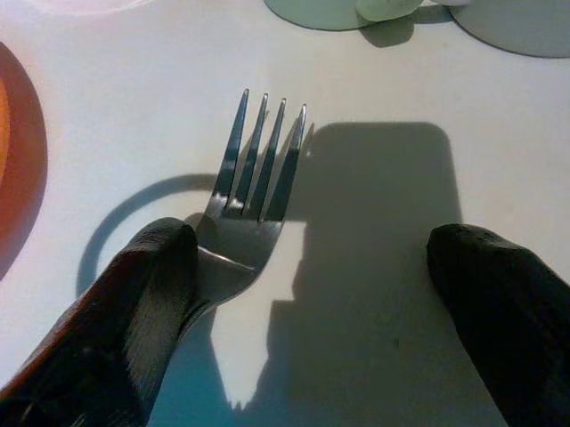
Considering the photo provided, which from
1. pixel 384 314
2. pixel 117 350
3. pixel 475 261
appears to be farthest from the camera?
pixel 384 314

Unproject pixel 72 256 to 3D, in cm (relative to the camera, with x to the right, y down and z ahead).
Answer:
(-6.7, 1.5, 11.3)

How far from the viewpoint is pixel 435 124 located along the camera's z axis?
0.130m

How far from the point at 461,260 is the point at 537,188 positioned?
52 mm

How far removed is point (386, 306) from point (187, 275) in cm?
5.5

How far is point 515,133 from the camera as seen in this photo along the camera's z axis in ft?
0.413

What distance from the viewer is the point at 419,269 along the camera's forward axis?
10.6 centimetres

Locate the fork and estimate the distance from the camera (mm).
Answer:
[237,233], 114 mm

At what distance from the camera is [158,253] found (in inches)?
2.99

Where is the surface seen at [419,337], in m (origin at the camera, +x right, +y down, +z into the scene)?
(0.036, 0.034, 0.096)

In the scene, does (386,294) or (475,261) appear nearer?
(475,261)

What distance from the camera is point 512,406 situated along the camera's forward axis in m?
0.069

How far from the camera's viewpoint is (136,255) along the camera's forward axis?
0.075 m

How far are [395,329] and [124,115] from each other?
12.4 cm

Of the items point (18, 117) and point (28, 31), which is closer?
point (18, 117)

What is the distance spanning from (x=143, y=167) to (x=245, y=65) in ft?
0.199

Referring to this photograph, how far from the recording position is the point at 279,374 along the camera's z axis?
95mm

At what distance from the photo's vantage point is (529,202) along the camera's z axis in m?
0.113
